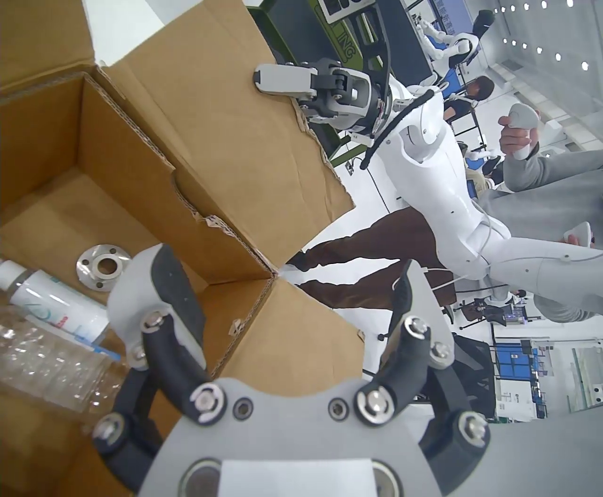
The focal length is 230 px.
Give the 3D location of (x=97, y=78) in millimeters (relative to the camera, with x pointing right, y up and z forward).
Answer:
(-153, 133, 159)

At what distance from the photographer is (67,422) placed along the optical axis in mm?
207

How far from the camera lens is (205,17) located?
16.1 centimetres

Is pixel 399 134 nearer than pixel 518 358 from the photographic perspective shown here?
Yes

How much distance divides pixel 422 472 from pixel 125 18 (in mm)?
599

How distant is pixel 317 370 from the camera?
0.21 m

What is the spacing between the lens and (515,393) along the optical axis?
368.4cm

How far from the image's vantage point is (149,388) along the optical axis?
73mm

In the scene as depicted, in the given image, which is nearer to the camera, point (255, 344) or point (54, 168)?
point (255, 344)

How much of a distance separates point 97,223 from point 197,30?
0.24m

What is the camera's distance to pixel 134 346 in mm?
73

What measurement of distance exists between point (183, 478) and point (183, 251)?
0.28 m

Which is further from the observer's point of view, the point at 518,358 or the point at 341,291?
the point at 518,358

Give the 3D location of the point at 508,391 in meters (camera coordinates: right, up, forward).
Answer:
(3.938, -2.601, 3.781)

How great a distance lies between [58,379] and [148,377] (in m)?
0.25

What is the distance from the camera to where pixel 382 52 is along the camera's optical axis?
9.34 inches

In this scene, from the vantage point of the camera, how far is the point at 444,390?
71 millimetres

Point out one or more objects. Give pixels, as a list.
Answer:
- clear bottle (43,371)
